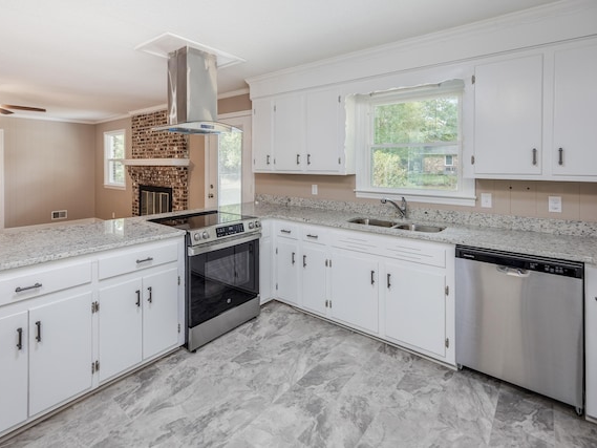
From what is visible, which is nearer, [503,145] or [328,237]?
[503,145]

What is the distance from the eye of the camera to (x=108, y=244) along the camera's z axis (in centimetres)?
216

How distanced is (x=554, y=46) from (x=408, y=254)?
165 cm

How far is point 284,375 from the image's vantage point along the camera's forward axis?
8.06ft

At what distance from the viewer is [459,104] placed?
3.08 metres

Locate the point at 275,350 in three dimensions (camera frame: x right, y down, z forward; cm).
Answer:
(-18, 99, 277)

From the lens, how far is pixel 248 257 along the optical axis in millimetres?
3224

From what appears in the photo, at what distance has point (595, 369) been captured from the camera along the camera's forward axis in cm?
199

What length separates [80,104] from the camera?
19.3 ft

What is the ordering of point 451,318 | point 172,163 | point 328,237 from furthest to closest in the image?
point 172,163 → point 328,237 → point 451,318

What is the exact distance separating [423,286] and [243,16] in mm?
2323

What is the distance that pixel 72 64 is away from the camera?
363cm

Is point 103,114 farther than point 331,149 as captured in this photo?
Yes

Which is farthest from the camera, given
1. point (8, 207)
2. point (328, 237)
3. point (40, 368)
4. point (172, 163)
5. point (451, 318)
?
point (8, 207)

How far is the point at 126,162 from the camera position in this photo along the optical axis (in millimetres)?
6689

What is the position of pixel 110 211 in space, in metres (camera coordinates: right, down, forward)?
(-4.24, -0.28, 7.86)

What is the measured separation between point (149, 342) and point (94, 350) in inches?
15.2

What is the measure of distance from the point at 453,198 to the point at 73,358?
9.88 feet

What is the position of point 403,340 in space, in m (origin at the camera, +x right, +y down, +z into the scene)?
(0.80, 0.90, 2.76)

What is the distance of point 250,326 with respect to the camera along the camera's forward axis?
10.4 ft

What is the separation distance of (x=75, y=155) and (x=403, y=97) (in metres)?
7.56

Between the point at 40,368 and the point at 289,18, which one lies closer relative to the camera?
the point at 40,368

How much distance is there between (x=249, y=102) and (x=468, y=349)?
365cm
